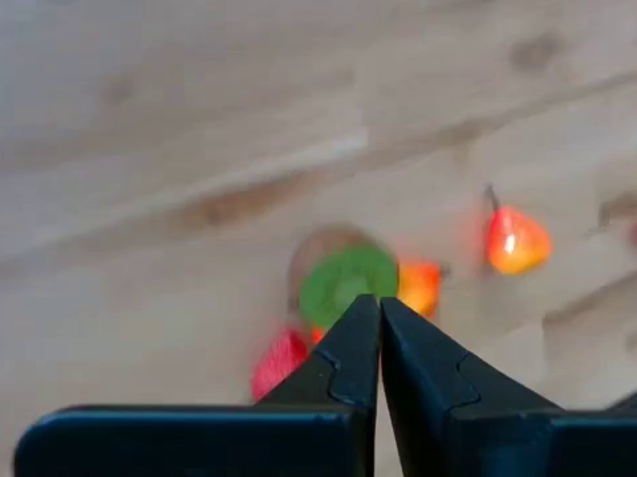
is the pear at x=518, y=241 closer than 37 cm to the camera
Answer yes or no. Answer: yes
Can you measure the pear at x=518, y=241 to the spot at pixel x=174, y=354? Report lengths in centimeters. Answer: approx. 18.1 cm
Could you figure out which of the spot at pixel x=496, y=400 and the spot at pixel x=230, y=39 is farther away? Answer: the spot at pixel x=230, y=39
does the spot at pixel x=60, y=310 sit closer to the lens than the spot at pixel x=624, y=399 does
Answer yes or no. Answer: yes
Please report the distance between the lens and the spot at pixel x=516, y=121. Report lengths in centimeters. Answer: approx. 23.6 cm
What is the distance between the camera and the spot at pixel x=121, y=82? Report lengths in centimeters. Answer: approx. 17.6 cm
